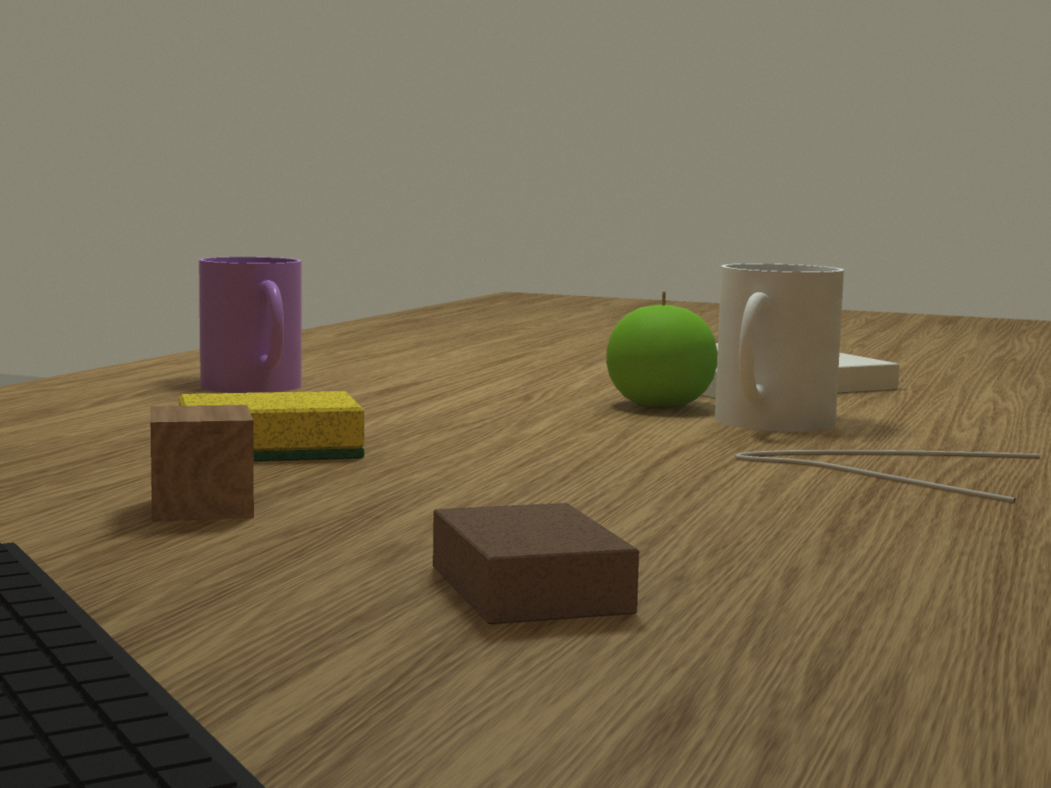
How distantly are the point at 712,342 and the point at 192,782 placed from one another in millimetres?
765

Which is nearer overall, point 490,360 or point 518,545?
point 518,545

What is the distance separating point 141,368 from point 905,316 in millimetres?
1016

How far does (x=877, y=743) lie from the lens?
1.558 feet

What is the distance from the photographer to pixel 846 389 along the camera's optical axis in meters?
1.229

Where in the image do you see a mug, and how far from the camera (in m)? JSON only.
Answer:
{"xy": [250, 324], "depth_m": 1.152}

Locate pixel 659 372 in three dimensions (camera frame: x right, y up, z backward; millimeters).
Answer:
(96, 15, -1091)

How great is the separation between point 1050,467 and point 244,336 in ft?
1.924

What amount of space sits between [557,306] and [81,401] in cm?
91.1

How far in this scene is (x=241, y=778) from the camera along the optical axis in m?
0.402

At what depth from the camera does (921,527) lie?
2.517ft

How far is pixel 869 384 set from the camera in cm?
123.9

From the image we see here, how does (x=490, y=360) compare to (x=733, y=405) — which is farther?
(x=490, y=360)

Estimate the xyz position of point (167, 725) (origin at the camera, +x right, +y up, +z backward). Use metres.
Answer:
(-0.102, -0.094, -0.431)

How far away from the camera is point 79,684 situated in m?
0.466

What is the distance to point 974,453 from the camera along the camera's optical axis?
0.963m

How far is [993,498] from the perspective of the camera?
83.6cm

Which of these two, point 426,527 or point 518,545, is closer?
point 518,545
